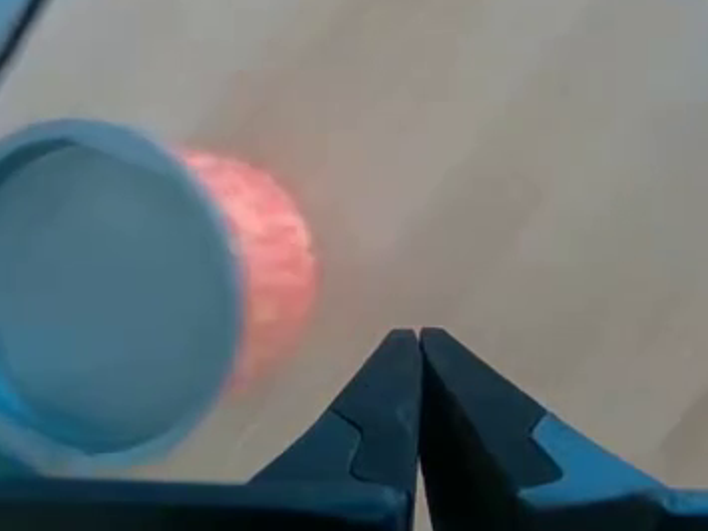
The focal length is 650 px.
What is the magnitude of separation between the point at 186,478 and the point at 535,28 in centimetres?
14.7

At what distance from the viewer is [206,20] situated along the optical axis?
0.166 m

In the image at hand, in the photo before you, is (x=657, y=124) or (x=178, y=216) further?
(x=657, y=124)

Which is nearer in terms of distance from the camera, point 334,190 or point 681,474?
point 334,190

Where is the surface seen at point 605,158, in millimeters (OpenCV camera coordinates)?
(59, -25, 151)

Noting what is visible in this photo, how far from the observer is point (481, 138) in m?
0.156

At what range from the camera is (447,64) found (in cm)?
15.6

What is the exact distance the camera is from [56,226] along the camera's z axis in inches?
4.72

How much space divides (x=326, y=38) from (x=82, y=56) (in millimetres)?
68

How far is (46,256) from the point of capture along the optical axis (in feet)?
0.397

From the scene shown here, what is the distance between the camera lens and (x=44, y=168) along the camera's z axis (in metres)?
0.119

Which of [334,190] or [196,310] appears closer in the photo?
[196,310]

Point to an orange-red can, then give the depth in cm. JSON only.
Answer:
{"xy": [108, 286], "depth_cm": 11.9}

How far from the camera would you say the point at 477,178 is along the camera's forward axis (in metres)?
0.157

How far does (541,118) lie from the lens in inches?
6.03

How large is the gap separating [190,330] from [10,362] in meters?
0.038

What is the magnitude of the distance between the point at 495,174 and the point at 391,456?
10.5 centimetres

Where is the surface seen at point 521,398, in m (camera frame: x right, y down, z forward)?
(0.020, 0.016, 0.079)
